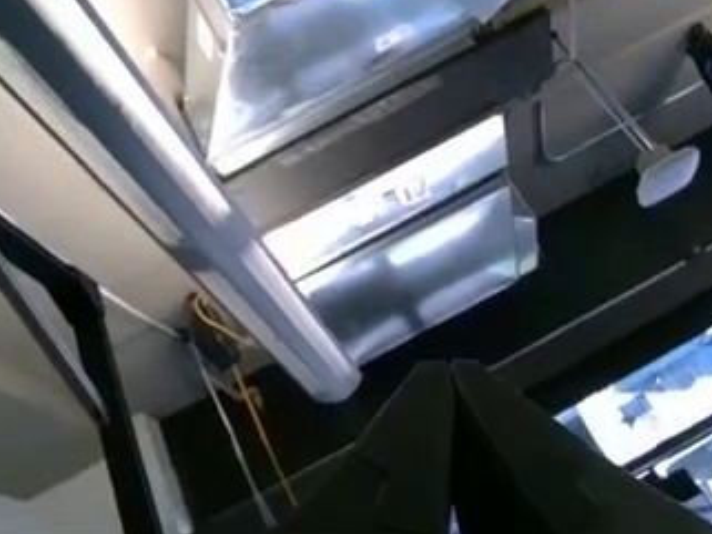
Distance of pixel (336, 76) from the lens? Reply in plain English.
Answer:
Roughly 2.10 meters.
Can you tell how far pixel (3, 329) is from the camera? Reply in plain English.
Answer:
About 2.94 meters.
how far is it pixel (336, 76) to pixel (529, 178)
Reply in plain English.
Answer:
Looks like 1.97 meters.
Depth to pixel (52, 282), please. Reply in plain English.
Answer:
Roughly 0.98 meters.
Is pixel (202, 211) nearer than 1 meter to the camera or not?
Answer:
nope
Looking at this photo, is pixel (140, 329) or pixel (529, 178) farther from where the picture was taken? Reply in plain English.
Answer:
Pixel (529, 178) is the more distant one.
